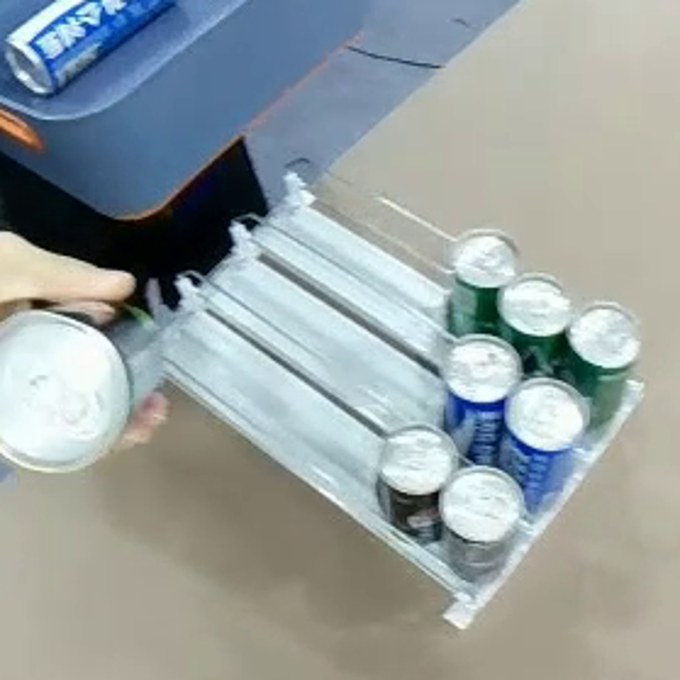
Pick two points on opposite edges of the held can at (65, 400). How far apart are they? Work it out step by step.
True size ≈ 5.2 cm
Edges: (65, 315), (65, 471)
Size in pixels = 471 - 315 = 156 px
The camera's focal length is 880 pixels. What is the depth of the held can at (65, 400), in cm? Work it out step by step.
Depth = focal length · true size / size in pixels = 880 · 5.2 / 156 = 29.3 cm
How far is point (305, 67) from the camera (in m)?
0.567
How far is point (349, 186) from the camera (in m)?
0.827
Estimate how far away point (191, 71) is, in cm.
48.6
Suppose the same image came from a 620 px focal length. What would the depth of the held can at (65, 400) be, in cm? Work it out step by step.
Depth = focal length · true size / size in pixels = 620 · 5.2 / 156 = 20.7 cm
